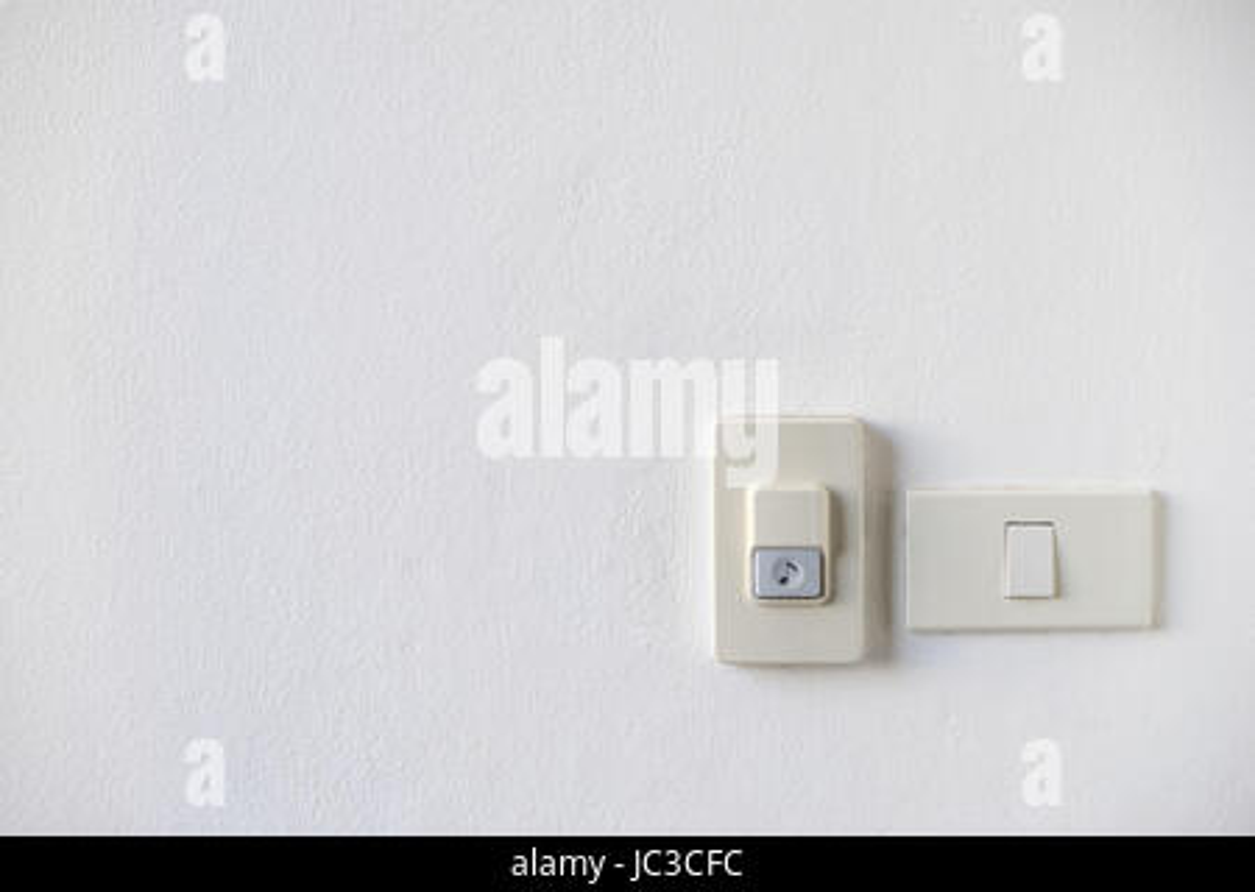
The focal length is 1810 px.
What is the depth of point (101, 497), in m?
0.882
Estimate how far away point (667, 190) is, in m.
0.880
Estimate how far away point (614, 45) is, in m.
0.878
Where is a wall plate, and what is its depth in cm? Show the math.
Pixel: (1030, 558)
Endpoints: (907, 561), (1155, 558)
Apparent span = sqrt((1155 - 907)^2 + (561 - 558)^2) = 248 px
Real span ≈ 12.0 cm
Depth = focal length * real span / apparent span = 1810 * 12.0 / 248 = 87.6 cm
